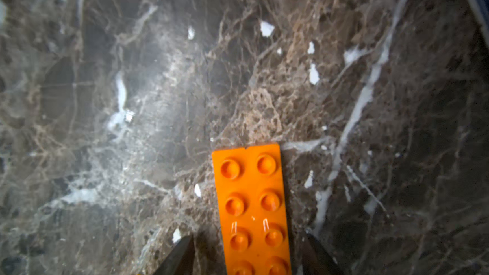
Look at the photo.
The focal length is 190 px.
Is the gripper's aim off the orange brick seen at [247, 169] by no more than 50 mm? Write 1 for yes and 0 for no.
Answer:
1
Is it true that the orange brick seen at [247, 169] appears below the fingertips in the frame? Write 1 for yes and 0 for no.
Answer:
0.
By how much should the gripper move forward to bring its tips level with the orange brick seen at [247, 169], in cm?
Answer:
1.0 cm.
